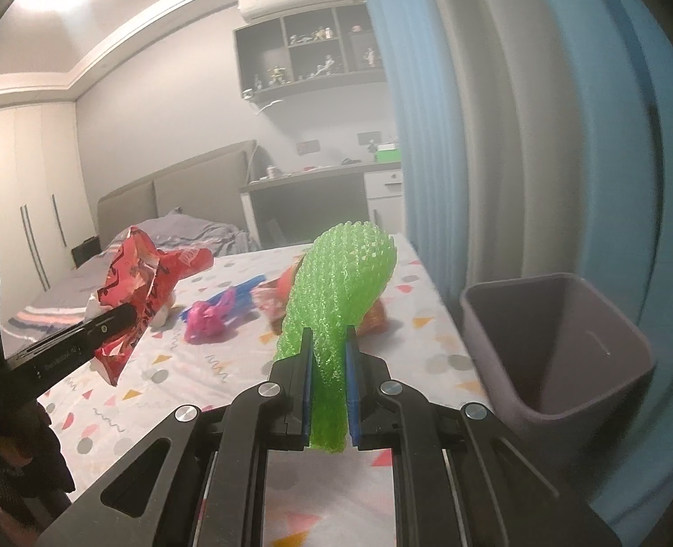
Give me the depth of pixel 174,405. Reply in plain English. The camera is 261 millimeters from pixel 174,405.
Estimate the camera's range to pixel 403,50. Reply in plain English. It's roughly 756 millimeters from the lens.
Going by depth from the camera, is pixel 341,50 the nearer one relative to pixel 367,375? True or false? False
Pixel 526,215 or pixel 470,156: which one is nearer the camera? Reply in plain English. I'd say pixel 526,215.
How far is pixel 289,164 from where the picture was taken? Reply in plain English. 1910 millimeters or so.
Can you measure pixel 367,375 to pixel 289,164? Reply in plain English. Around 2043 millimeters.
